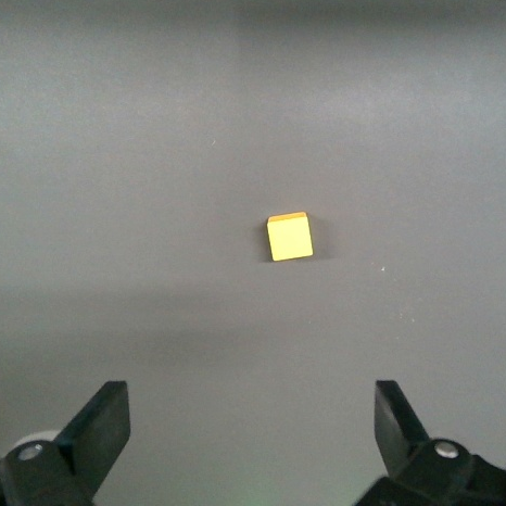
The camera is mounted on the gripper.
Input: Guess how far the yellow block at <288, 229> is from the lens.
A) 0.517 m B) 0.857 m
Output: A) 0.517 m
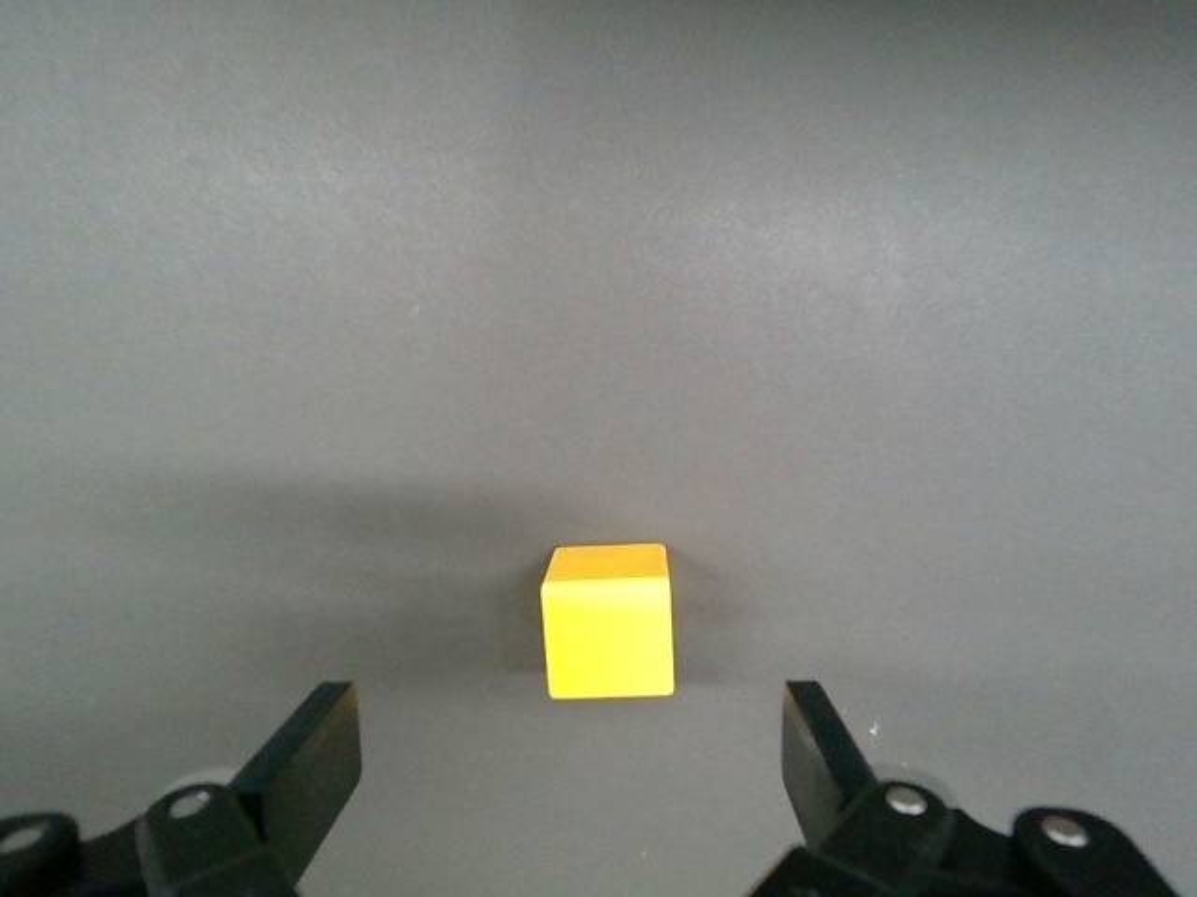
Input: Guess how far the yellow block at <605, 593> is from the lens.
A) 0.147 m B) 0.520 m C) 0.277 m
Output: C) 0.277 m
